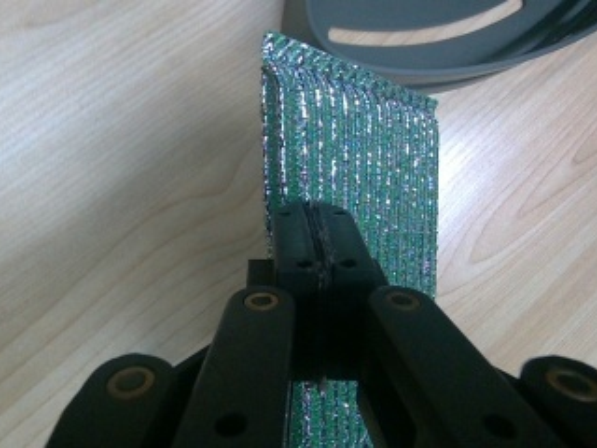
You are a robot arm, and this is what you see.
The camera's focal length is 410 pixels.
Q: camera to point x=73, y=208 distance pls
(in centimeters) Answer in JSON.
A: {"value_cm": 17.6}
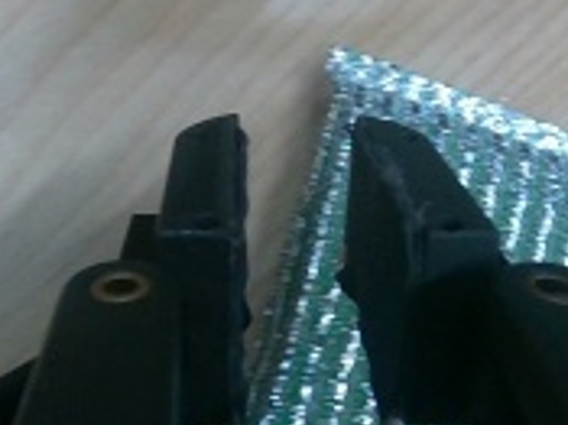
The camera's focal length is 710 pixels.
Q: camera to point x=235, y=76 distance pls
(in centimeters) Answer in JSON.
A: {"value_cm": 15.6}
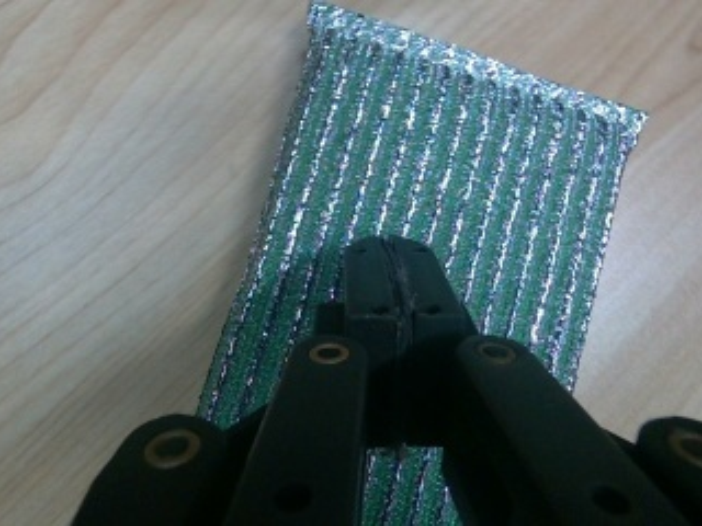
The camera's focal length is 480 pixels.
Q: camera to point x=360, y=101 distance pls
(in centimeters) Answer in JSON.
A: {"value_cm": 10.5}
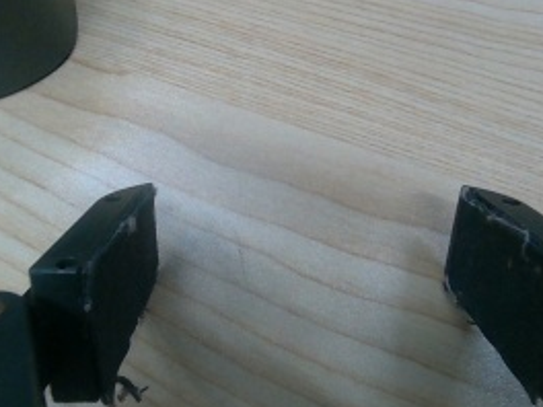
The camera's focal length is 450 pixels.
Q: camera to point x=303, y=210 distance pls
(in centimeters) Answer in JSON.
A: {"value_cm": 15.0}
